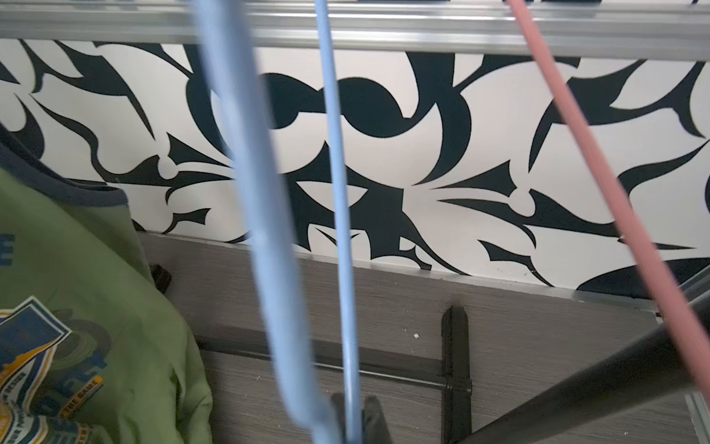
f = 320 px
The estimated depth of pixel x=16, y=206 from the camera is 29.8 centimeters.
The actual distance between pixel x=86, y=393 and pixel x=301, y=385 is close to 48.6 centimeters.
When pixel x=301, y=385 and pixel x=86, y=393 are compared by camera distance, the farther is pixel x=86, y=393.
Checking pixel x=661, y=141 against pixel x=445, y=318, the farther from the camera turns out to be pixel x=445, y=318.
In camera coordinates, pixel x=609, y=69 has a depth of 31.5 centimeters.
